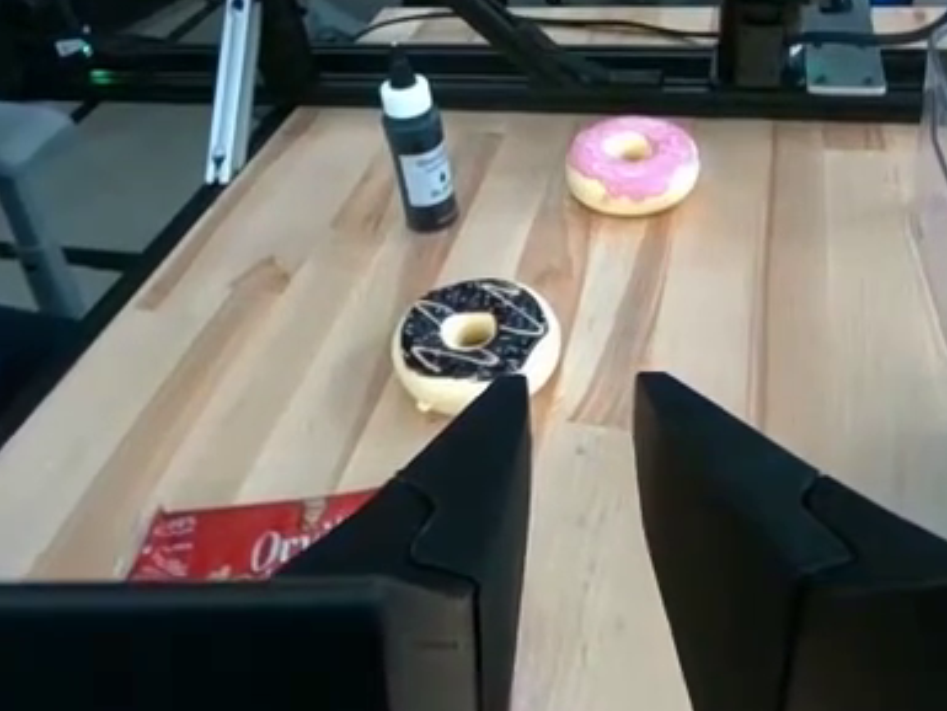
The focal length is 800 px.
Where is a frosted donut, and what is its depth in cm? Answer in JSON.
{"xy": [633, 163], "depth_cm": 49.0}
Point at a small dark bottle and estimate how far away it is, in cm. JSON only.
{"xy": [414, 126], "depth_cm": 45.4}
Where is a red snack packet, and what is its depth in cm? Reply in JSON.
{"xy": [239, 542], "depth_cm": 33.3}
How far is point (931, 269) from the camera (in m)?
0.429
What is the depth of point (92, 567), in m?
0.348
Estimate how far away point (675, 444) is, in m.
0.086
